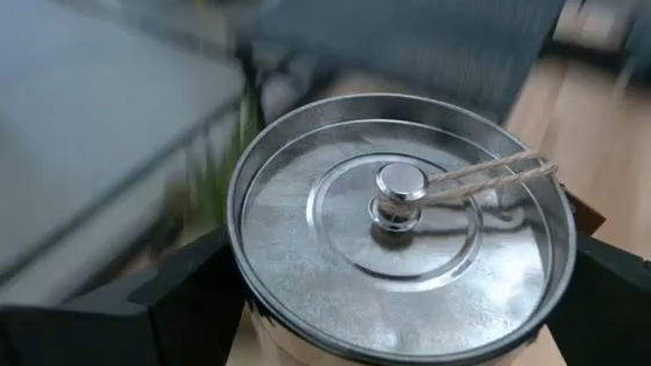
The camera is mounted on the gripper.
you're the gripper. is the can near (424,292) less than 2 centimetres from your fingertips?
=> Nope
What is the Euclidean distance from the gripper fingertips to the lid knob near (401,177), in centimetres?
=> 3.0 centimetres
